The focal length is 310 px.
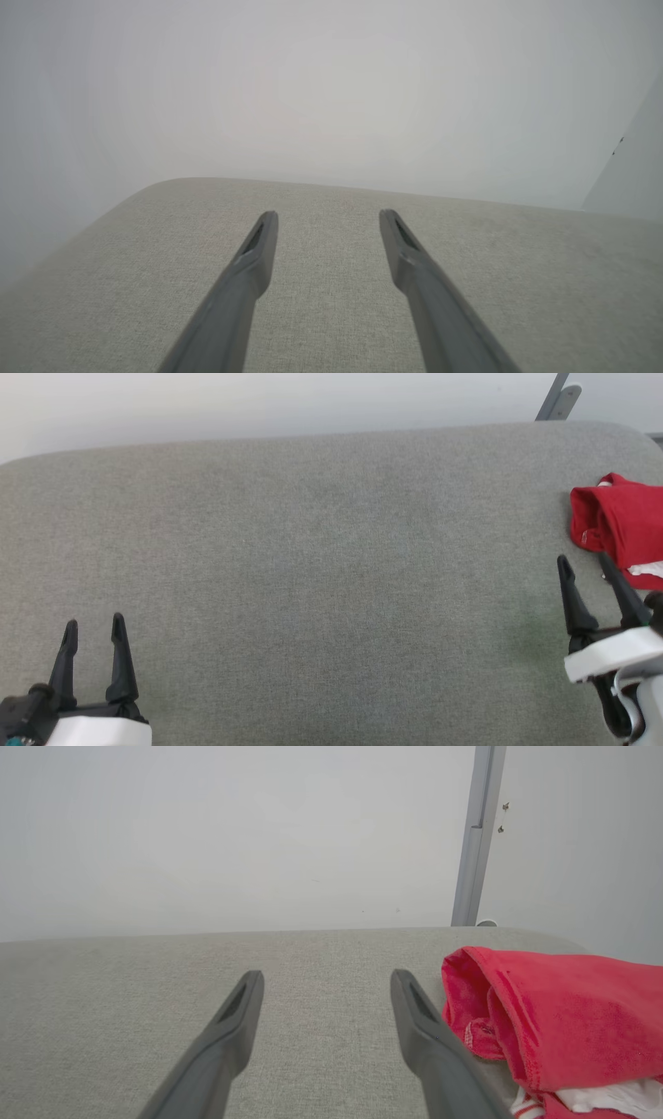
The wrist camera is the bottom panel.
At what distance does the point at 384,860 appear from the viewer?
21.41 inches

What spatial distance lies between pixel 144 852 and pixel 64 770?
166 mm

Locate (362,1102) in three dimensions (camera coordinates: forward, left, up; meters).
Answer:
(0.211, -0.021, -0.113)

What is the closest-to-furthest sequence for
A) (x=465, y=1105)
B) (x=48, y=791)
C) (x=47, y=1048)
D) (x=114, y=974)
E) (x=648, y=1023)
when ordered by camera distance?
(x=465, y=1105) → (x=648, y=1023) → (x=47, y=1048) → (x=114, y=974) → (x=48, y=791)

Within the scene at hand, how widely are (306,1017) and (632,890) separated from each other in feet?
2.278

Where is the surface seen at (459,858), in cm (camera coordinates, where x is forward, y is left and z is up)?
(54.6, -22.0, 12.9)

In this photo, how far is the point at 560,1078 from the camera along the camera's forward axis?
0.186 meters

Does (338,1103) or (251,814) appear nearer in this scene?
(338,1103)

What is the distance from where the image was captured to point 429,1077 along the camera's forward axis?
0.076 metres

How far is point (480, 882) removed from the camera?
1.892 feet

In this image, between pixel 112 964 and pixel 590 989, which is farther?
pixel 112 964

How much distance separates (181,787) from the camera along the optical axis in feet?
1.561

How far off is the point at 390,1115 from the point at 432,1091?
0.507 feet

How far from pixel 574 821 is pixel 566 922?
19.9 cm

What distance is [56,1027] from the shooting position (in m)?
0.277

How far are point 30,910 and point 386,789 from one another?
71.9 cm

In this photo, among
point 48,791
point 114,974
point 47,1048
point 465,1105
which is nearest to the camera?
point 465,1105

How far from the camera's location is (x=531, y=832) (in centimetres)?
54.6

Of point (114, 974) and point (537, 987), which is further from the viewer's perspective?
point (114, 974)

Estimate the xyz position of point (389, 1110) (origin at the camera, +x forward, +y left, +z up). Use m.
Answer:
(0.207, -0.038, -0.116)

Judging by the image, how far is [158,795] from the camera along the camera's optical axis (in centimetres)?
48.2

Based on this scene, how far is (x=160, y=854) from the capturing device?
53.4 centimetres

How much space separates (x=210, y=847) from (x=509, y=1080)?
517 mm
